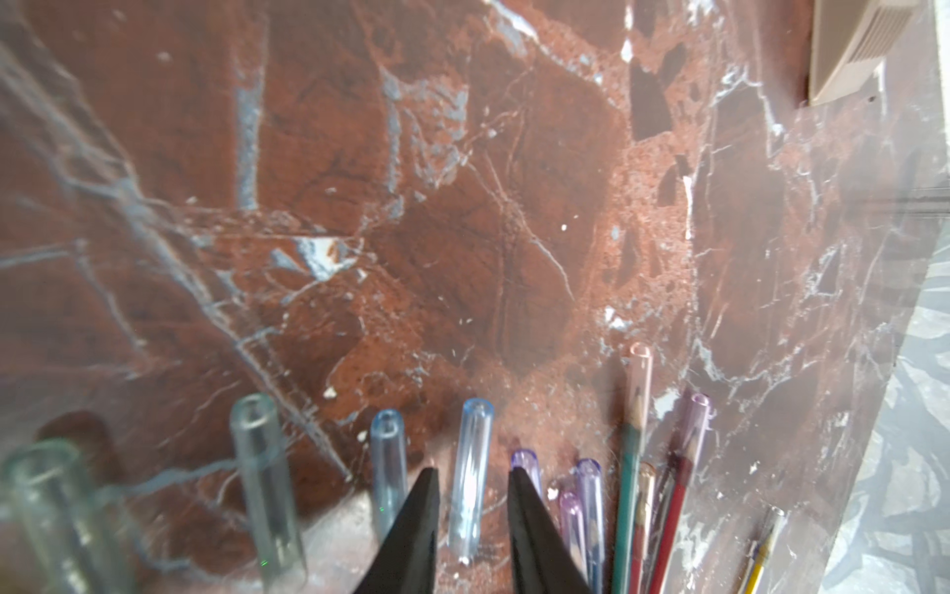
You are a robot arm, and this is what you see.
Looking at the image, how far left or right of the fingertips is the marble @ (x=357, y=207) in mm? Answer: 28 to the left
For the fingers to point straight at the teal pencil @ (x=641, y=355), how much horizontal and vertical travel is needed in mm? Answer: 74 to the right / 1 up
Looking down the gripper's axis, how far ahead of the tips is the teal pencil @ (x=641, y=355) in mm? Number only. Answer: 56
